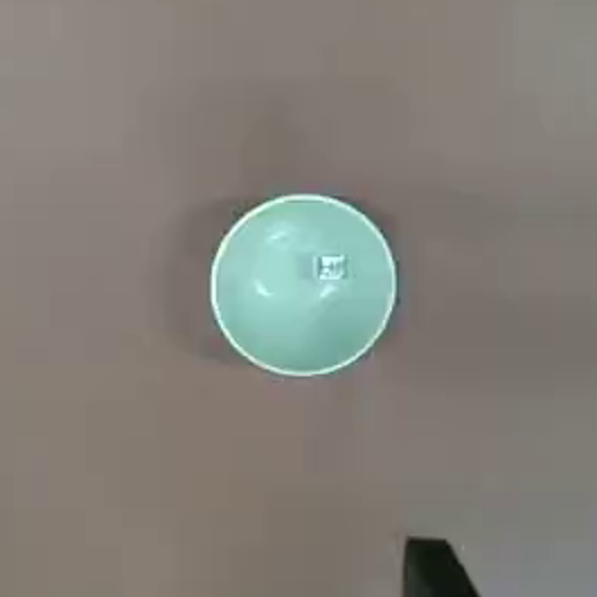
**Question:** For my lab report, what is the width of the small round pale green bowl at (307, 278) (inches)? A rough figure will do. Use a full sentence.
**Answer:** The real-world width of the small round pale green bowl at (307, 278) is close to 5 in.

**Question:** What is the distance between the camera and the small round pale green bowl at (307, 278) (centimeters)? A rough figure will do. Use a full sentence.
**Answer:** The small round pale green bowl at (307, 278) has a depth from the camera of 61 cm.

